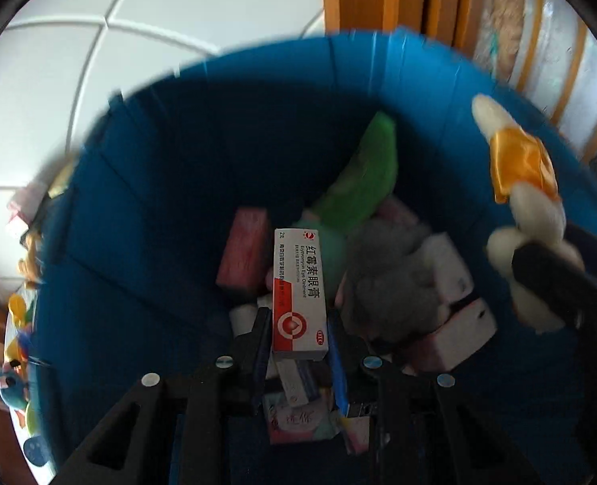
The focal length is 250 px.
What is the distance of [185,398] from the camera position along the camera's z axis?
0.060 m

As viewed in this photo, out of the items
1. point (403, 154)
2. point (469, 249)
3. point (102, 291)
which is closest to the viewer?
point (102, 291)

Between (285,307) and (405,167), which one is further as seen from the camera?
(405,167)

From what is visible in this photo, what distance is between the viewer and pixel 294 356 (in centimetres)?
10.6

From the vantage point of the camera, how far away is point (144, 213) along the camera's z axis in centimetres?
20.8

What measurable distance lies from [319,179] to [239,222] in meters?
0.156

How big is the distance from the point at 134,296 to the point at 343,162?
357 mm

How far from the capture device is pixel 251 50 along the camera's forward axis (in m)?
0.218

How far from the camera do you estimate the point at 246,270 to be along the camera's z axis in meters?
0.304

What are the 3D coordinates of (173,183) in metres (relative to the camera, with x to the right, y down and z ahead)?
(-0.159, -0.077, 0.280)

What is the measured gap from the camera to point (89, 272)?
0.122 m

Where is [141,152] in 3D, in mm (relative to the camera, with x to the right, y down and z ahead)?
(-170, -101, 217)

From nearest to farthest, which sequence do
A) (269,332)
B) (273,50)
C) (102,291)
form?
(269,332)
(102,291)
(273,50)

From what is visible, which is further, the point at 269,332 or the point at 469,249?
the point at 469,249

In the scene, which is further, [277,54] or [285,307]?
[277,54]

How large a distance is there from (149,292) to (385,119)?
0.334 m

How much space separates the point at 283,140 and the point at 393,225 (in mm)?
191

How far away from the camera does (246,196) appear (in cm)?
38.4

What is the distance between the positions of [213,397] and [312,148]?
0.357 meters

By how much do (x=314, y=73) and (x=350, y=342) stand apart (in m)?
0.311

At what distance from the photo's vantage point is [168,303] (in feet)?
0.676

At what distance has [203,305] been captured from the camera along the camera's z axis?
0.265 m

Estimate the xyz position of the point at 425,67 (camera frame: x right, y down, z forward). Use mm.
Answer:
(161, -225, 226)
